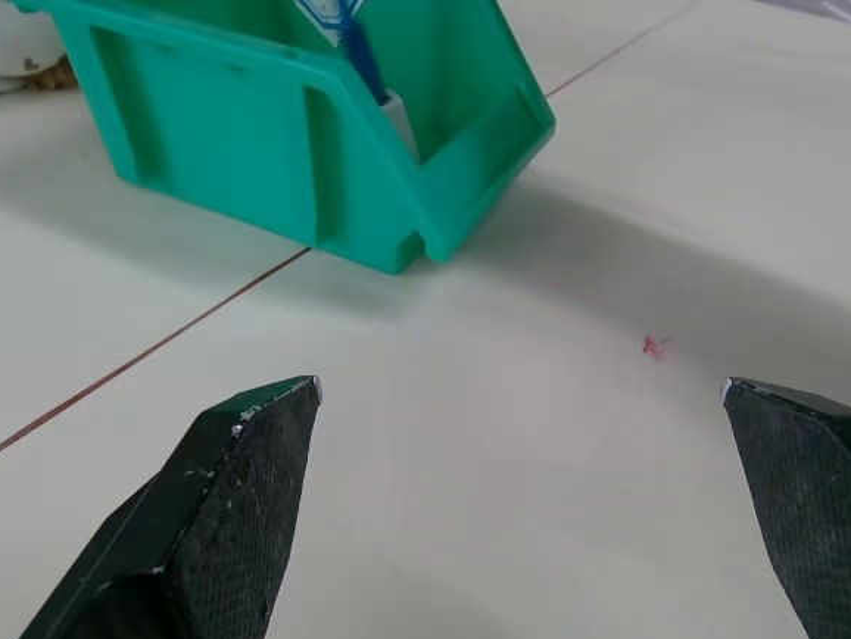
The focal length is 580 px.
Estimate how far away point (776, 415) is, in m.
0.09
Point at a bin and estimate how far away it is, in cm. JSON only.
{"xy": [311, 139], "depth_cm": 18.9}
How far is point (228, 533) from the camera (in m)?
0.07
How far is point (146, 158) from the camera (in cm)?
24.1
